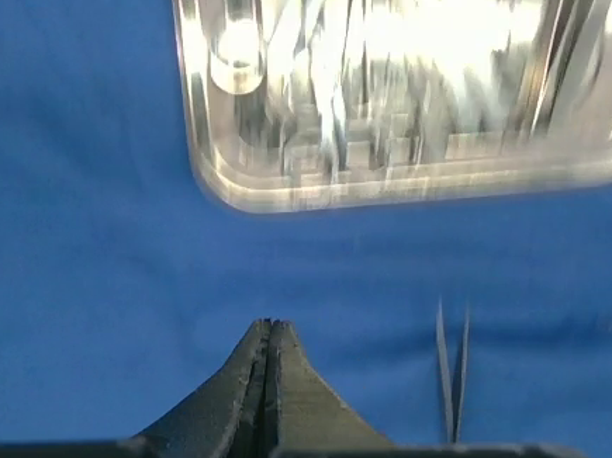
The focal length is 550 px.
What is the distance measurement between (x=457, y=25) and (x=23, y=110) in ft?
0.676

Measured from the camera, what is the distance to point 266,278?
281mm

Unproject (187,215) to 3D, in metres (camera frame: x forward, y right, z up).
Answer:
(0.268, -0.058, 0.006)

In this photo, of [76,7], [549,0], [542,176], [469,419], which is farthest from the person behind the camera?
[469,419]

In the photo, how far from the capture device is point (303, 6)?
252 millimetres

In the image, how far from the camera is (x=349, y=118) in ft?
0.875

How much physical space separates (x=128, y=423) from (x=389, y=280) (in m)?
0.157

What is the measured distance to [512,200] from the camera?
28.8cm

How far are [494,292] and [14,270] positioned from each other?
248 mm

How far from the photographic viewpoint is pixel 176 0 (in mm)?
244

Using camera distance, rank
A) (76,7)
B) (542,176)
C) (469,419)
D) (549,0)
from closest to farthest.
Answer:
(76,7), (549,0), (542,176), (469,419)

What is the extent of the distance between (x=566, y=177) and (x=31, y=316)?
28.3cm

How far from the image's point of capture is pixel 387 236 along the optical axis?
0.929 ft

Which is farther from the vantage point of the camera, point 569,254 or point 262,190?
point 569,254

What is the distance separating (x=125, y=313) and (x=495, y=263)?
196mm

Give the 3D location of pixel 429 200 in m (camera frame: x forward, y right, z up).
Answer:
(0.282, 0.063, 0.015)

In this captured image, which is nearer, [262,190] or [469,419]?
[262,190]

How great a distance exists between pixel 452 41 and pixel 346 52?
2.03 inches

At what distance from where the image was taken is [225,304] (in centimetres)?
28.1

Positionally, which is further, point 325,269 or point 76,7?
point 325,269

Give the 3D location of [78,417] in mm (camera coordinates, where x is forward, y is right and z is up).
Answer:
(284, -119, -99)

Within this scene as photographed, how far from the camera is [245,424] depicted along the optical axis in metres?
0.079

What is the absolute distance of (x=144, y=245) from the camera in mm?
270
